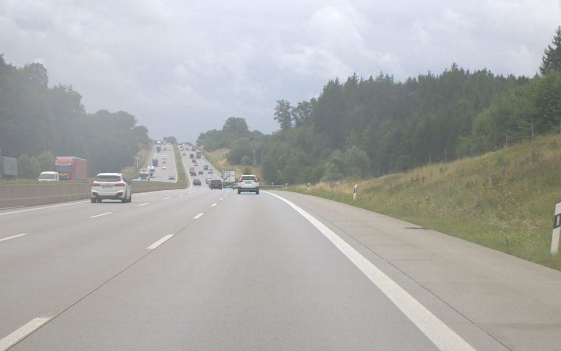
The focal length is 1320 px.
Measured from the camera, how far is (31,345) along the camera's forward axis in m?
11.6

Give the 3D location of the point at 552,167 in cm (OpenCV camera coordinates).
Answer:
(1160, -34, 5632)

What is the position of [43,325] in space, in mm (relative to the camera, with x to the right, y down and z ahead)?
(-2334, 1466, 13013)

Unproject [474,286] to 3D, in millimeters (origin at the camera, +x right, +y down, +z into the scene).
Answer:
(2610, 1481, 17743)

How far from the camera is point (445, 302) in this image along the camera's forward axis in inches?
617

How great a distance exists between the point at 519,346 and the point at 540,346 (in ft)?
0.60

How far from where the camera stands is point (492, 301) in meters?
15.7

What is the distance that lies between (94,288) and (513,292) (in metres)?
5.42

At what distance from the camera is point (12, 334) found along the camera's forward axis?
1228cm

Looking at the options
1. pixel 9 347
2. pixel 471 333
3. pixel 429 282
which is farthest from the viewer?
pixel 429 282

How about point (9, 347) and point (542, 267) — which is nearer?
point (9, 347)

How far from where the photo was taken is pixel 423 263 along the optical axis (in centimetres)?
2238

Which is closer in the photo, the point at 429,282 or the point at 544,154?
the point at 429,282

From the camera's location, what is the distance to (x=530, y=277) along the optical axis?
19.3 m

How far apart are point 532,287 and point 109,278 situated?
19.2ft

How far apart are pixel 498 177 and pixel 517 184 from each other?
9590mm

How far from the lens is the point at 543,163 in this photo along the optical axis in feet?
204

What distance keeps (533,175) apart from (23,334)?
4642cm

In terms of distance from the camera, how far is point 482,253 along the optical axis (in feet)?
81.9

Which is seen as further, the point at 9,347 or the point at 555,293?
the point at 555,293

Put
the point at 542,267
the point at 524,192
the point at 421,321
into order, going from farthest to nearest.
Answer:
the point at 524,192
the point at 542,267
the point at 421,321

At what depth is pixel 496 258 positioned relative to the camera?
78.0 ft

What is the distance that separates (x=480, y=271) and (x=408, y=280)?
6.76ft
